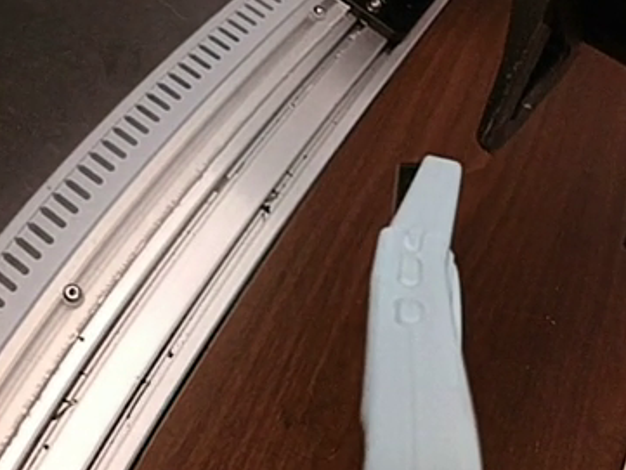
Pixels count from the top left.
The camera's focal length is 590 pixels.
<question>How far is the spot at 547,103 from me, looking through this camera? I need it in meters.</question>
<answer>Approximately 0.486 m.</answer>
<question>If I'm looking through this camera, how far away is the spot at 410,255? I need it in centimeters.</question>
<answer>Estimated at 9.1 cm.</answer>
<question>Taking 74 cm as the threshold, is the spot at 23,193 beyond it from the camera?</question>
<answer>No.</answer>
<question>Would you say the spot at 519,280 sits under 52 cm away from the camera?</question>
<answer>Yes.</answer>
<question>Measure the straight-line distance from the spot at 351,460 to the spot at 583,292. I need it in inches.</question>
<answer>Best guess: 9.0 in.</answer>
